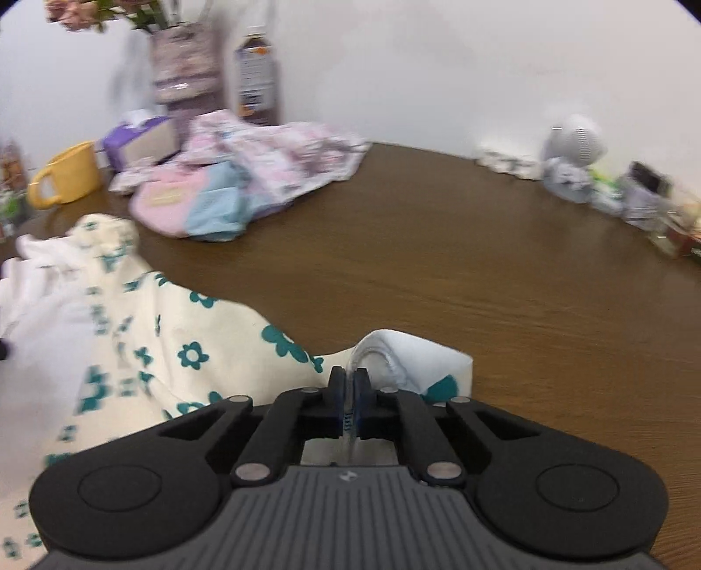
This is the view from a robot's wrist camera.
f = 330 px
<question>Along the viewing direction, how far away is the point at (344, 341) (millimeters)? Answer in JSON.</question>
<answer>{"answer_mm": 196}</answer>
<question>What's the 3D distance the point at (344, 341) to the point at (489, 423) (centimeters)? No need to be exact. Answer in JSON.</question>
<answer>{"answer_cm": 12}</answer>
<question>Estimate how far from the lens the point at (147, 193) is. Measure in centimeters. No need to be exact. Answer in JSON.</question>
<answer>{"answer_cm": 29}</answer>
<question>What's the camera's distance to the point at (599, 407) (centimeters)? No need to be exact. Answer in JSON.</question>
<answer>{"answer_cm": 16}</answer>
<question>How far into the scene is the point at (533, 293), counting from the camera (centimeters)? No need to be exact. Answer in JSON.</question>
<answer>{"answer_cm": 23}</answer>
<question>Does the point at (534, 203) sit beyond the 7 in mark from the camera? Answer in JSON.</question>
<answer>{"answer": true}</answer>
